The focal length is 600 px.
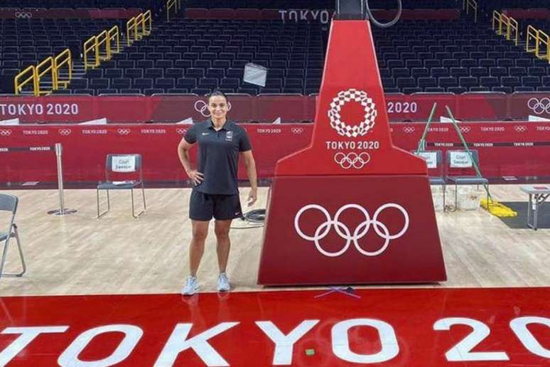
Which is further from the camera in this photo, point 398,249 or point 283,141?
point 283,141

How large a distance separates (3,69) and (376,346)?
18206 millimetres

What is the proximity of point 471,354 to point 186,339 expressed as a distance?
2.17 metres

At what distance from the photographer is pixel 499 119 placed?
1475 cm

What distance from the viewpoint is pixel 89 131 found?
11.8m

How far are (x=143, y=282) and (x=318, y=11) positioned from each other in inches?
853

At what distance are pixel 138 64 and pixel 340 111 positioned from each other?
48.6ft

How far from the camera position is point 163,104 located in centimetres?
1485

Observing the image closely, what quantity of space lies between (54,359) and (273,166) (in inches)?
320

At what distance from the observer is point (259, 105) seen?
48.2 ft

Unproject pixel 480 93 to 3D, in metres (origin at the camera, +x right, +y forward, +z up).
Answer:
(5.10, 14.95, 2.24)

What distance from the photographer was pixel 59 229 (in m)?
8.51

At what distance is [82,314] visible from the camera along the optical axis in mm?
5273

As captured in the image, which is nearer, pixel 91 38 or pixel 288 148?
pixel 288 148

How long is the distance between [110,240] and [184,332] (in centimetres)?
336

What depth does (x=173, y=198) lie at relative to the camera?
35.1ft

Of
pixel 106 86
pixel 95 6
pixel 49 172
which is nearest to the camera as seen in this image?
pixel 49 172

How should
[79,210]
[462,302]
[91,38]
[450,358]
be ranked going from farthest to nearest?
1. [91,38]
2. [79,210]
3. [462,302]
4. [450,358]

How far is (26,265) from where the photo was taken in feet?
22.3

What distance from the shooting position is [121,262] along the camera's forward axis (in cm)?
690

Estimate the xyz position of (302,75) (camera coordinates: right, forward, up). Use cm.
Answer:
(84, 1852, 332)

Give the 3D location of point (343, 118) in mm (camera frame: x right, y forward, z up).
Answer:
(653, 5723, 619)

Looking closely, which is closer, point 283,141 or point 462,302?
point 462,302
